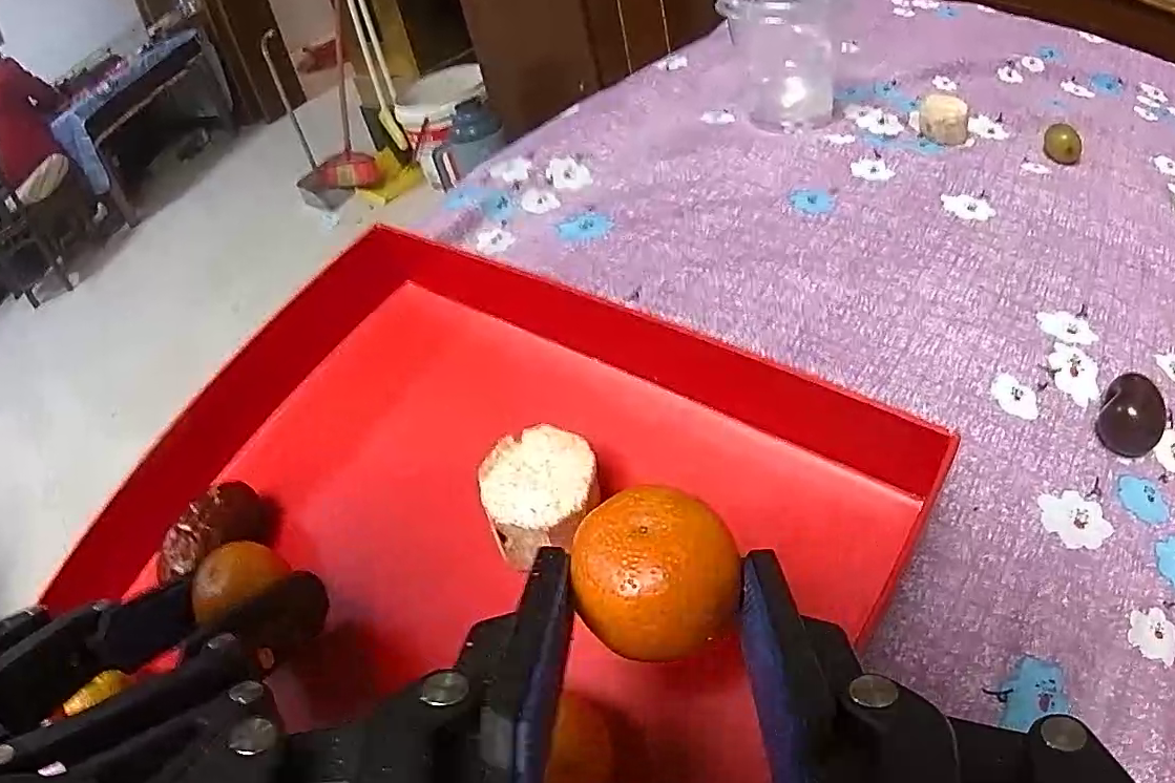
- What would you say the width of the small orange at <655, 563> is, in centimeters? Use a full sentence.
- In reality, the small orange at <655, 563> is 2.9 cm wide.
